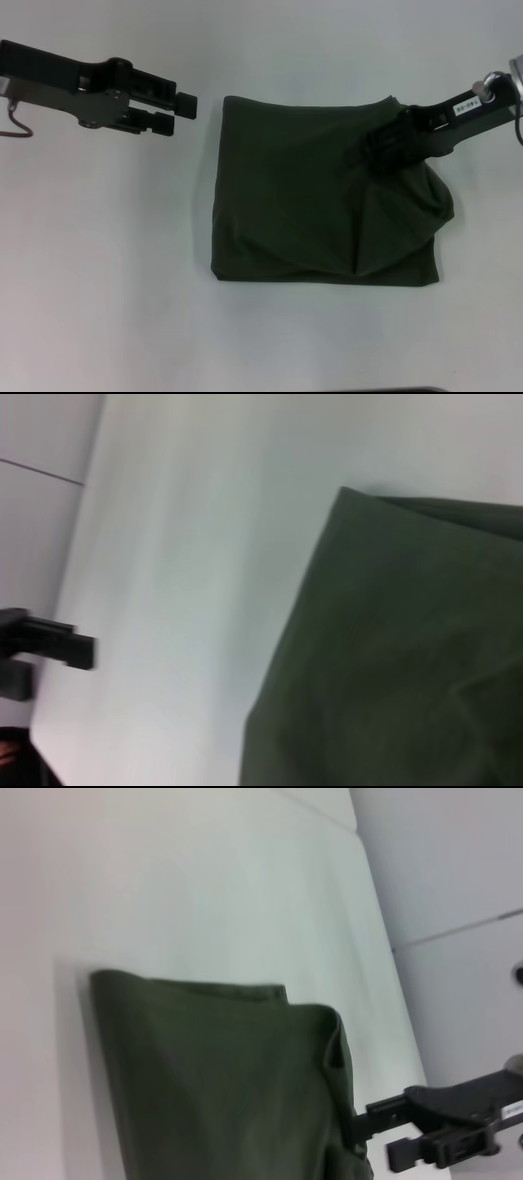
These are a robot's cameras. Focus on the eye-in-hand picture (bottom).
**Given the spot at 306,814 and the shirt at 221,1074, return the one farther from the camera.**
It's the spot at 306,814.

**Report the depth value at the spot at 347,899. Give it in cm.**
Approximately 70.0 centimetres.

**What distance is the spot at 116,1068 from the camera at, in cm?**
It's roughly 28.6 centimetres from the lens.

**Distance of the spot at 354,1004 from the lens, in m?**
About 0.631 metres.

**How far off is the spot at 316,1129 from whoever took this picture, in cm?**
That's 42.2 centimetres.

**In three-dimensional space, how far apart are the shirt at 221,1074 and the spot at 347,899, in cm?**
Just about 42.8 centimetres.

